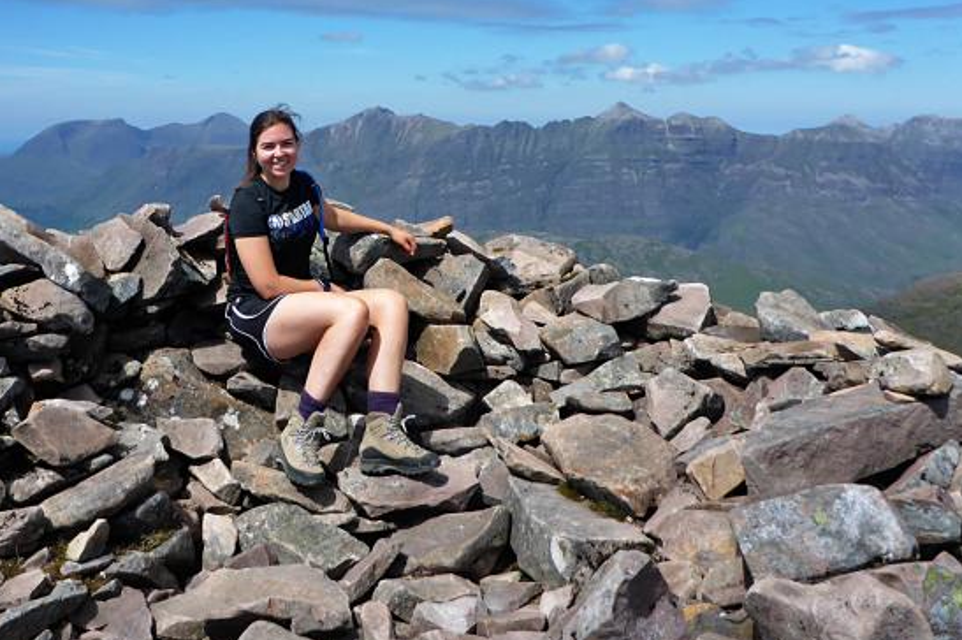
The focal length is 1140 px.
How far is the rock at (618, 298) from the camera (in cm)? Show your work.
Opposite edges: (572, 309), (678, 288)
Actual span: about 38.0 cm
Span in pixels = sqrt((678 - 572)^2 + (309 - 288)^2) = 108 px
Depth = focal length * actual span / span in pixels = 1140 * 38.0 / 108 = 401.1 cm
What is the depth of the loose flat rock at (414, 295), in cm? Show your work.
Opposite edges: (368, 269), (464, 322)
Actual span: about 37.6 cm
Span in pixels = sqrt((464 - 368)^2 + (322 - 269)^2) = 110 px
Depth = focal length * actual span / span in pixels = 1140 * 37.6 / 110 = 389.7 cm
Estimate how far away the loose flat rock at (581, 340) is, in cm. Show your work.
Opposite edges: (541, 339), (620, 339)
Actual span: about 25.0 cm
Span in pixels = 620 - 541 = 79 px
Depth = focal length * actual span / span in pixels = 1140 * 25.0 / 79 = 360.8 cm
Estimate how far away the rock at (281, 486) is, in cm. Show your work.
Opposite edges: (233, 475), (349, 503)
Actual span: about 33.2 cm
Span in pixels = sqrt((349 - 233)^2 + (503 - 475)^2) = 119 px
Depth = focal length * actual span / span in pixels = 1140 * 33.2 / 119 = 318.1 cm
